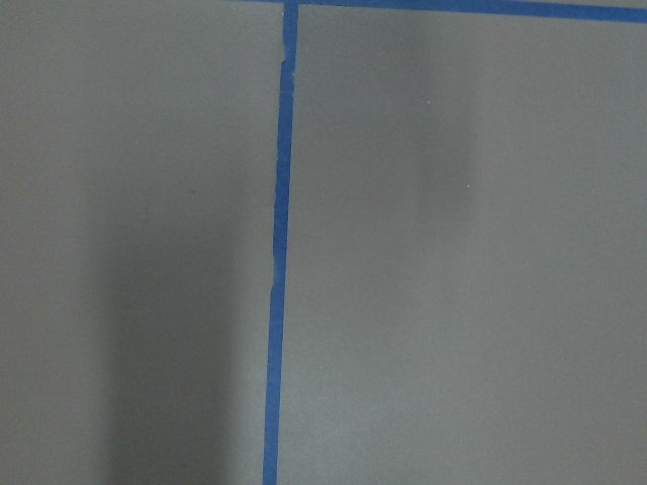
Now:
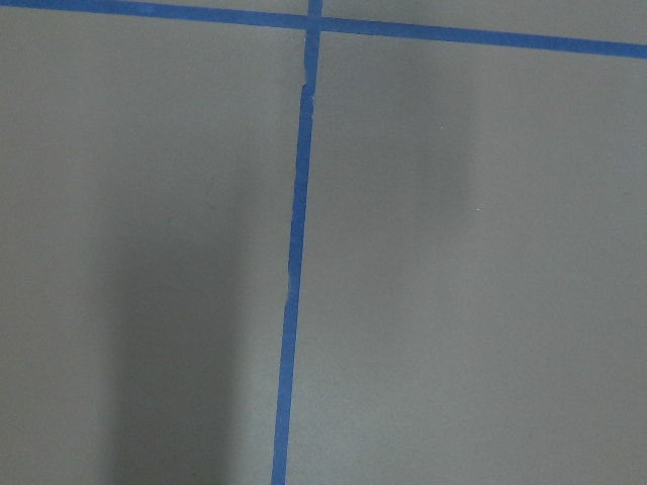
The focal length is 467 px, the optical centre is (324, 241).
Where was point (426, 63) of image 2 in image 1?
[410, 34]
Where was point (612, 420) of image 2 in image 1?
[610, 399]
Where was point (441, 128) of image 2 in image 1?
[427, 103]
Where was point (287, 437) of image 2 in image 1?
[277, 424]
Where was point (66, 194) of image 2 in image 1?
[41, 182]
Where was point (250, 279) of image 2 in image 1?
[234, 265]
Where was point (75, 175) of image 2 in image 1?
[49, 162]
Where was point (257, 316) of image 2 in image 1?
[242, 303]
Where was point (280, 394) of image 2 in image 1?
[269, 382]
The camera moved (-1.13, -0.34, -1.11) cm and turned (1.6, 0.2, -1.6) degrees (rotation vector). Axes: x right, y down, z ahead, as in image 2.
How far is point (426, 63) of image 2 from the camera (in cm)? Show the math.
In image 1: (410, 34)
Lens distortion: small
With the camera's turn undone = (410, 34) rotated by (-1.6, -0.2, 1.6) degrees = (413, 52)
Parallax in x = 413 - 426 = -13 px
Pixels from centre = 413 - 324 = 89 px
Depth = (focal length * move right - pixels from centre * move ahead) / parallax = (467 * (-1.13) - 89 * (-1.11)) / (-13) = (-527.71 - (-98.79)) / (-13) = -428.92 / (-13) = 33.0 cm
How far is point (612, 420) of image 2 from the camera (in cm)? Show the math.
In image 1: (610, 399)
Lens distortion: small
With the camera's turn undone = (610, 399) rotated by (-1.6, -0.2, 1.6) degrees = (606, 421)
Parallax in x = 606 - 612 = -6 px, too small to triangulate
Depth by eye: about 34.5 cm
